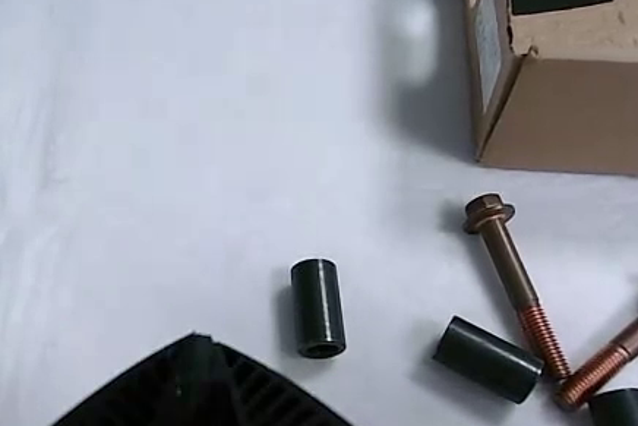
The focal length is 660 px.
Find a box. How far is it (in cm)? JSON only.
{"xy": [597, 103], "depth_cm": 24.7}
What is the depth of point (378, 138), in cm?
30.5
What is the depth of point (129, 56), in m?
0.341
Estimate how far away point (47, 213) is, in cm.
29.3
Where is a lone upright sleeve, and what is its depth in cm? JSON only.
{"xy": [318, 308], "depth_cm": 24.7}
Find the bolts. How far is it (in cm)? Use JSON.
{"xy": [517, 284], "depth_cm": 25.1}
